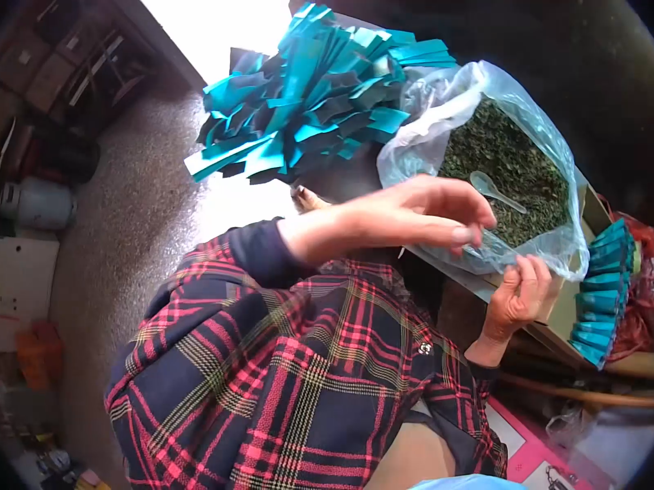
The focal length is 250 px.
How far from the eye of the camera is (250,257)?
25.5 centimetres

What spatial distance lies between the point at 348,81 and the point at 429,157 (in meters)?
0.169

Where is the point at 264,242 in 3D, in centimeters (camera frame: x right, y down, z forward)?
(-6.6, -0.3, 25.8)

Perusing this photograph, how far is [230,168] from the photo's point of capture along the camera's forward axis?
34.7cm

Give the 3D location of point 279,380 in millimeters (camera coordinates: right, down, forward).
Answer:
(-25, 71, 116)

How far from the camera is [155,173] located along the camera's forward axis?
3.452ft

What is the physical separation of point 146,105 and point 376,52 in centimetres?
156.8

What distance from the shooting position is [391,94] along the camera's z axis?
1.070ft

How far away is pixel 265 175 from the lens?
1.045 ft

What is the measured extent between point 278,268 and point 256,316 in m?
0.107

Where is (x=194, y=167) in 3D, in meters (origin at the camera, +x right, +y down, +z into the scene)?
(-0.195, -0.114, 0.321)

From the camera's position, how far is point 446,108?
0.207 meters

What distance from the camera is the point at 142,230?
1.069 meters

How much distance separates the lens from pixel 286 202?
0.985 m

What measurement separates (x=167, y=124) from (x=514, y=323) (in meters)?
1.611

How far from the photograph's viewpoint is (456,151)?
1.125 ft
